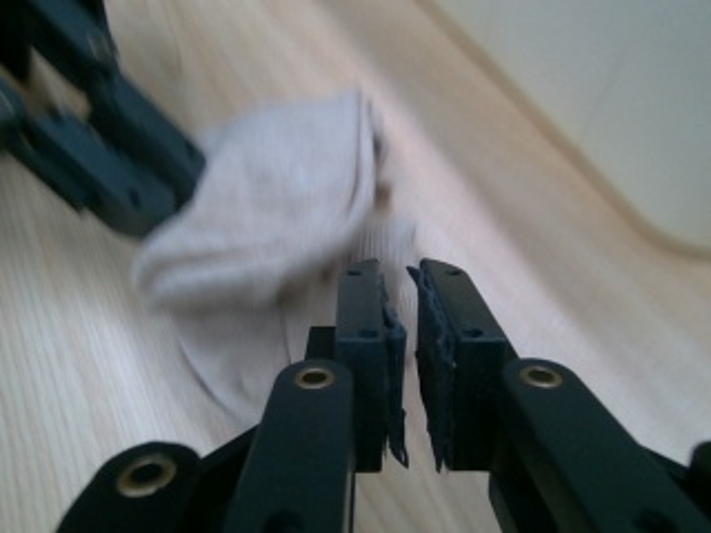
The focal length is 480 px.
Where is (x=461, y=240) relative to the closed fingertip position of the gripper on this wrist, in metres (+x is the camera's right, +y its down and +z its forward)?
(0.024, -0.015, 0.043)

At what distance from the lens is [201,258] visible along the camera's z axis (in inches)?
4.25

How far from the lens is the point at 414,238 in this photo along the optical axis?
15.6cm

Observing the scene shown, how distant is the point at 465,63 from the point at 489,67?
0.010 metres

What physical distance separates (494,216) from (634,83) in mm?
54

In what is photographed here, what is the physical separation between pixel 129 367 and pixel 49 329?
2.9 cm

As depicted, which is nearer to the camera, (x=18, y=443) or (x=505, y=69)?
(x=18, y=443)

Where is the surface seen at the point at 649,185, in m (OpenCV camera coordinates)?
(0.088, -0.024, 0.143)

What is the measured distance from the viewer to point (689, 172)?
12.9 centimetres

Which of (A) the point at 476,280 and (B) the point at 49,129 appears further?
(A) the point at 476,280

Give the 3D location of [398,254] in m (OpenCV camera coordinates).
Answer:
(0.013, -0.004, 0.142)

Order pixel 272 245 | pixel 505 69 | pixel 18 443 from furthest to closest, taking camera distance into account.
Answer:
pixel 505 69
pixel 18 443
pixel 272 245

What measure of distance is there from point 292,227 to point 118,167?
0.192 ft

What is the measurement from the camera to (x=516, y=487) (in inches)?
2.58

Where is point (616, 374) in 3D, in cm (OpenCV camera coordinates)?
(7.3, 3.0, 13.3)

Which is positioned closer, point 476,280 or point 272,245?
point 272,245

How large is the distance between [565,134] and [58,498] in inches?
7.40

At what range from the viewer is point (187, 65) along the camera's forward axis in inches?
7.90

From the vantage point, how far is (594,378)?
0.133 m

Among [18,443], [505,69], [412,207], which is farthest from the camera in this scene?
[505,69]

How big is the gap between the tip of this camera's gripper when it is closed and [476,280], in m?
0.046

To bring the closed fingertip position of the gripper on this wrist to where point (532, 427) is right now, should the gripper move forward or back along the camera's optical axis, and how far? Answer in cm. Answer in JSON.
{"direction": "back", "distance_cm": 5.6}

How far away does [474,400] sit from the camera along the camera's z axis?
71 mm

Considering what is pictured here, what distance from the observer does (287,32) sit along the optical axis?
21.0cm

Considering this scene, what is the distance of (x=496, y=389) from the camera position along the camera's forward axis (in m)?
0.069

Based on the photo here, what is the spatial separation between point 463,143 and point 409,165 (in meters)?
0.022

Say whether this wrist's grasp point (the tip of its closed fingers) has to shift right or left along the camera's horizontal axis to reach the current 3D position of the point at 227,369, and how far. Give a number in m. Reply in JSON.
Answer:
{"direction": "left", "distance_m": 0.042}
